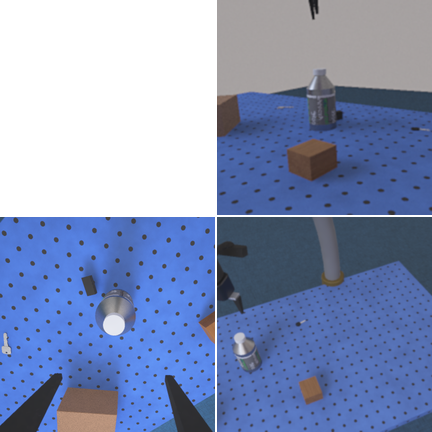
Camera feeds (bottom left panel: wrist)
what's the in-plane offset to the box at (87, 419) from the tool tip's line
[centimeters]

8.1 left; 24.7 down

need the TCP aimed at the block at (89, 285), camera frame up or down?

up

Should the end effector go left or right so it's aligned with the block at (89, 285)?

left

